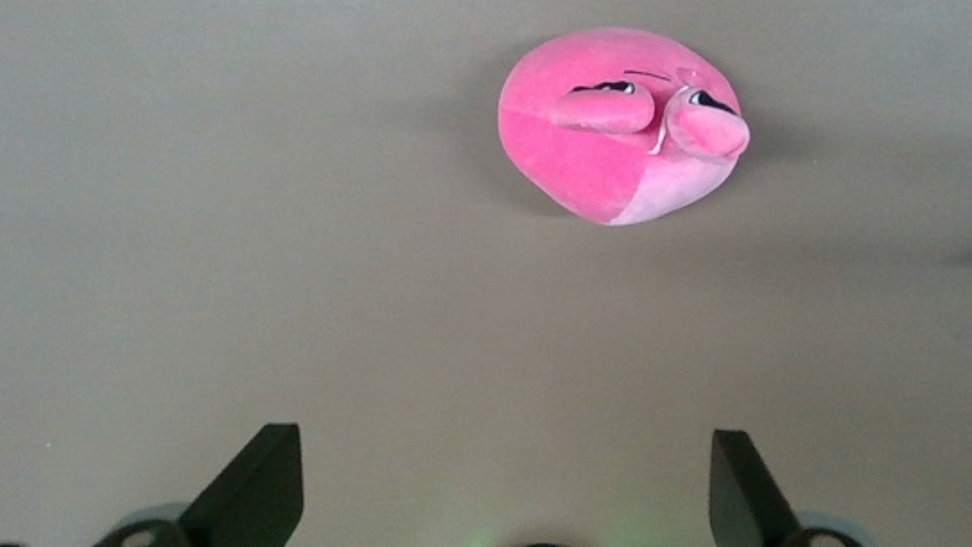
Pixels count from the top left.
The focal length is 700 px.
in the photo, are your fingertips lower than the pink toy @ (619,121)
Yes.
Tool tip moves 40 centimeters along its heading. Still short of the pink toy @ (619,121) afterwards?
no
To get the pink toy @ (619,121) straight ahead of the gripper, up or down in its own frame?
Shift up.
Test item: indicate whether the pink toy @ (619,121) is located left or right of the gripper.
I'd say right.
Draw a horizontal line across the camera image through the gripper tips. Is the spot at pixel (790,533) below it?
Yes.
